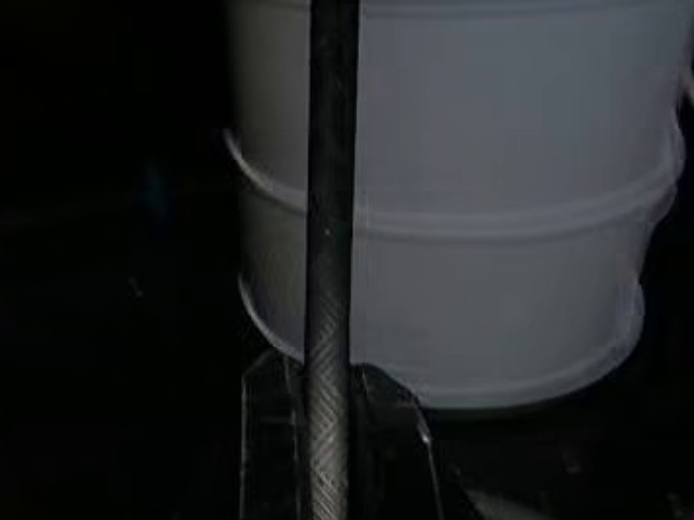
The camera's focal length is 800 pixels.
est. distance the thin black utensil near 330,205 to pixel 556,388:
33 cm
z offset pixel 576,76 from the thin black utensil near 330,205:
23 cm
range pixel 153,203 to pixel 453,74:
25 cm
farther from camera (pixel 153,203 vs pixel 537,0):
pixel 153,203
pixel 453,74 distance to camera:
31 cm
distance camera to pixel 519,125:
33 cm
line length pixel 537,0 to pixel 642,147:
10 cm
